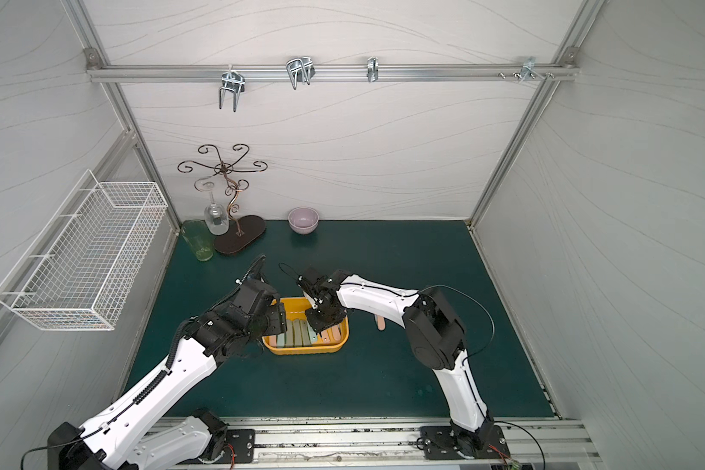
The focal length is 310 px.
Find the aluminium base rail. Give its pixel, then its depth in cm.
(379, 441), 77.0 cm
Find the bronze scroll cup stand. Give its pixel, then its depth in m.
(241, 235), 1.179 m
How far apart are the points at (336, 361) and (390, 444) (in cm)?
24.0
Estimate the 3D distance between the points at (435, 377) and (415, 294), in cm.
19.3
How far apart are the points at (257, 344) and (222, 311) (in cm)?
12.9
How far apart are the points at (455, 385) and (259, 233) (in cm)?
82.7
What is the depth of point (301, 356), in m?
0.897
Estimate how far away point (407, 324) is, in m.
0.542
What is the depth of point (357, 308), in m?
0.682
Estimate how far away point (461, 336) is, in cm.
57.7
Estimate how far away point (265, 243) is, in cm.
121.1
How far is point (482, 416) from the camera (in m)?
0.641
